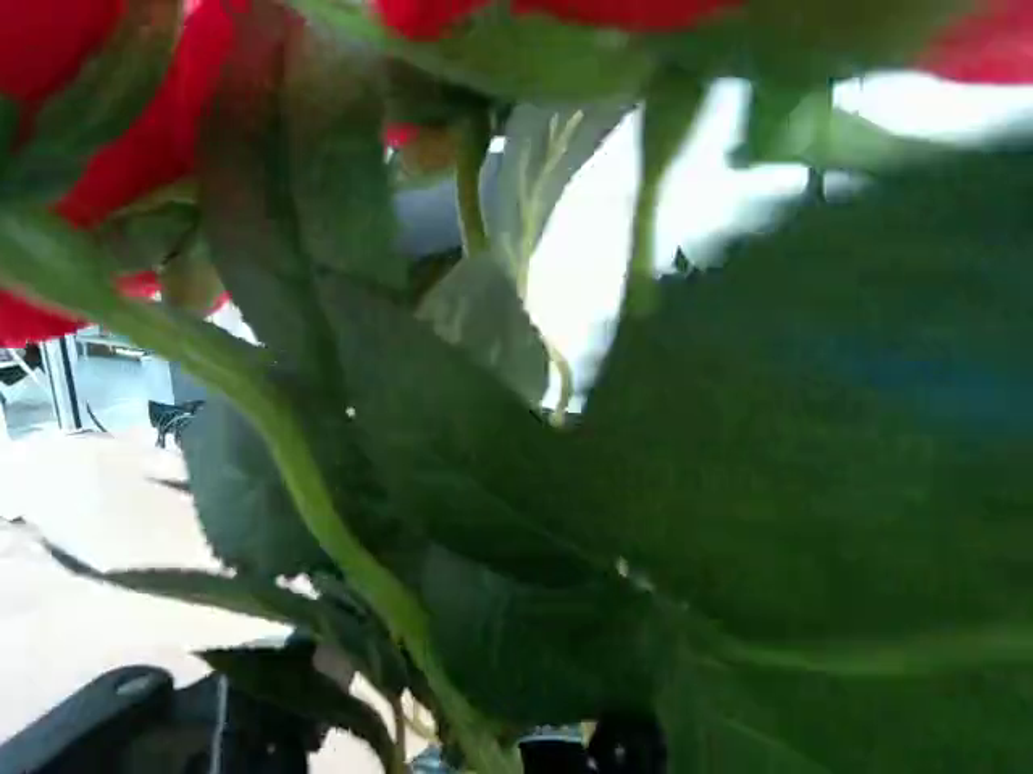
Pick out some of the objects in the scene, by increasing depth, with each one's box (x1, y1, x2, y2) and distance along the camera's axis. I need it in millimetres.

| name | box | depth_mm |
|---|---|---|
| red rose | [0, 0, 247, 347] | 70 |
| red rose | [383, 124, 418, 148] | 79 |

